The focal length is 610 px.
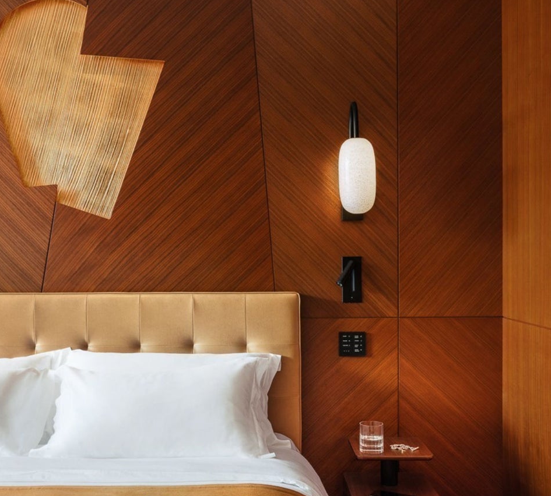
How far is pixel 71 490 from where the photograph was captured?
181cm

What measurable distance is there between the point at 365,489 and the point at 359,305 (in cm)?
76

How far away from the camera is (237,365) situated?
241cm

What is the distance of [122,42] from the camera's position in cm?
274

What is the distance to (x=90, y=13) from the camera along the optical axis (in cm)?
273

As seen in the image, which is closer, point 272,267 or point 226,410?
point 226,410

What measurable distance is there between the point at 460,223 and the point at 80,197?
169 cm

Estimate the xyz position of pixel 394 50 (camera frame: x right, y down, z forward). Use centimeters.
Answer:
(53, -88, 271)

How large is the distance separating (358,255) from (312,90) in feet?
2.51

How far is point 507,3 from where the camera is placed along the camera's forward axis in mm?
2635

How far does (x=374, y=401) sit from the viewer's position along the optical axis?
2.68 meters

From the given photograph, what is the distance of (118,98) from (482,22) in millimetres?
1655

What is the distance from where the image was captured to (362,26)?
2719 millimetres

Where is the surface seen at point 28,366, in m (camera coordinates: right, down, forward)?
(-1.02, 0.49, 2.53)

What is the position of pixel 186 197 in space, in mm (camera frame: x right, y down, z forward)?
(-395, -225, 2731)

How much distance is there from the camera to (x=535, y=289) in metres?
2.38

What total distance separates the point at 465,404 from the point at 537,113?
126 centimetres

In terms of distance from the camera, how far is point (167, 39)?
274 centimetres

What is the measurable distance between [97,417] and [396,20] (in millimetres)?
2070

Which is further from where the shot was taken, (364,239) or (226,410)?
(364,239)

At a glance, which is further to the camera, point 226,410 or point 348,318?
point 348,318
